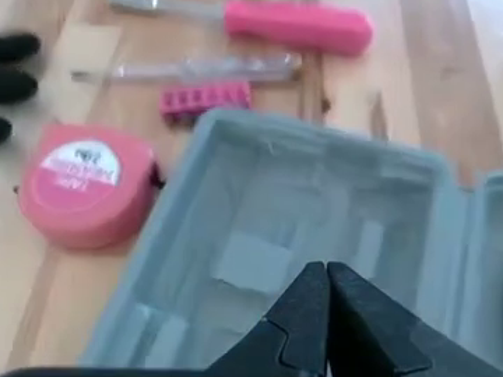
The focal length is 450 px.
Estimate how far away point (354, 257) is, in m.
0.211
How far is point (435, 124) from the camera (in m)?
0.249
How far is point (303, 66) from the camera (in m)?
0.275
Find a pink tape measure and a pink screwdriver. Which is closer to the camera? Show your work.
Pink tape measure: at (87, 183), depth ≈ 21.1 cm
Pink screwdriver: at (282, 23), depth ≈ 26.6 cm
Comparison: 21.1 < 26.6
Closer: pink tape measure
